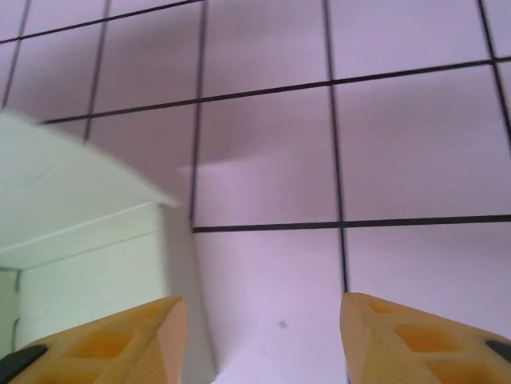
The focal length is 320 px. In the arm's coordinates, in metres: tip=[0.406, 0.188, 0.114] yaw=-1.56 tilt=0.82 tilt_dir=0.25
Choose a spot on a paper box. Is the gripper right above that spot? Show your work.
Paper box: at (97, 244)
Going straight down, the gripper lands at: (303, 306)
Error right in the image: about -0.144 m
Error up in the image: about 0.044 m
Image right, in the arm's axes = (cos(yaw), sin(yaw)) = (cos(-1.56), sin(-1.56)) = (0.011, -1.000)
Image up, in the arm's axes = (-sin(yaw), cos(yaw)) = (1.000, 0.011)
Move = error right * image right + error up * image up = -0.144 * (0.011, -1.000) + 0.044 * (1.000, 0.011) = (0.042, 0.144) m
Goal = tip + move = (0.406, 0.188) + (0.042, 0.144) = (0.448, 0.332) m
Length of the move = sqrt(0.042^2 + 0.144^2) = 0.150 m
Lined up (within 0.02 m)? 0.150 >= 0.02, so no
